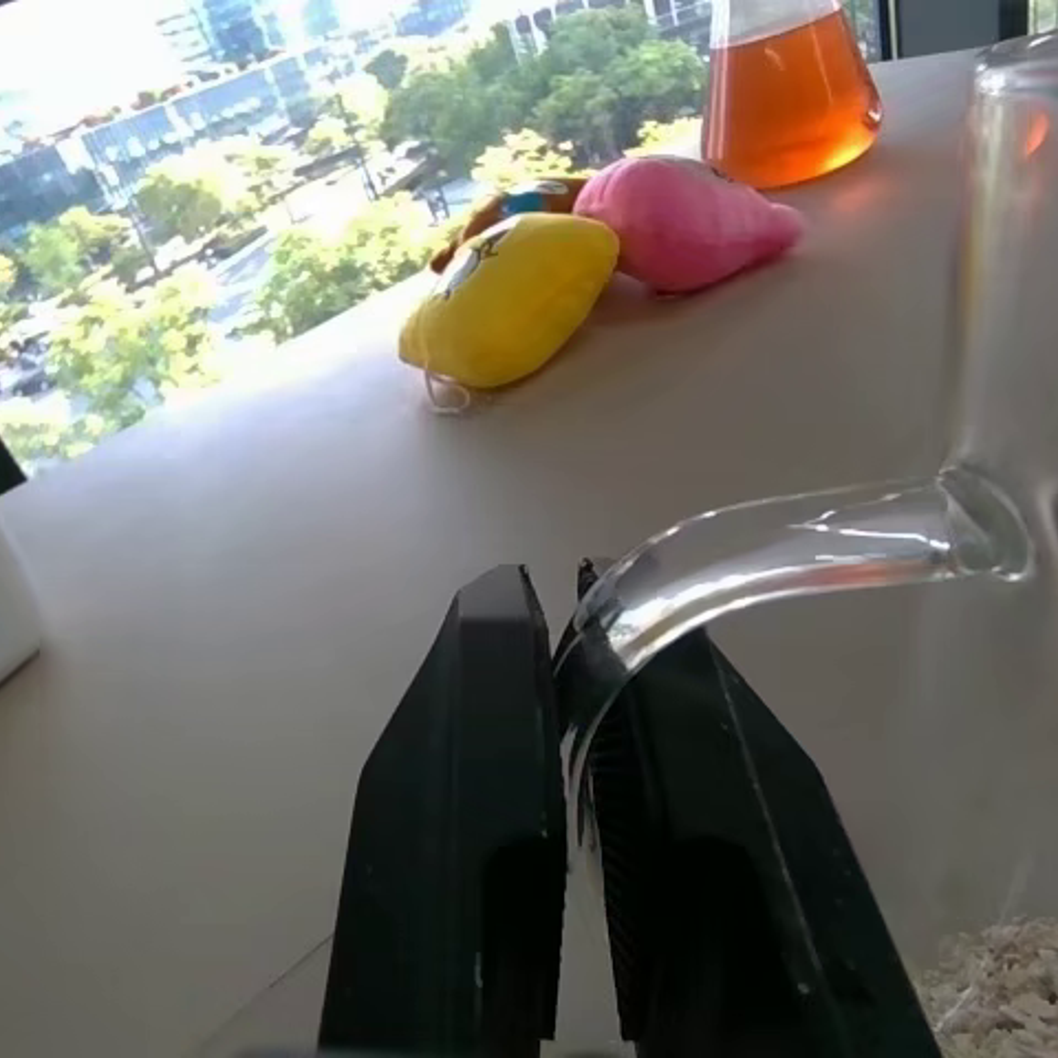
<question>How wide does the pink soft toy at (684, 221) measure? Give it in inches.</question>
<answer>2.2 inches.</answer>
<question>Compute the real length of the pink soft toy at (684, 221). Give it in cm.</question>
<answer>8.0 centimetres.</answer>
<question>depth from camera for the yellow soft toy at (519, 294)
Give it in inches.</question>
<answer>14.1 inches.</answer>
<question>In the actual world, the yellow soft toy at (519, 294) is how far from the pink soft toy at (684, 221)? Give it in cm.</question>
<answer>7.9 centimetres.</answer>
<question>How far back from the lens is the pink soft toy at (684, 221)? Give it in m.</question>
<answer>0.371 metres.</answer>
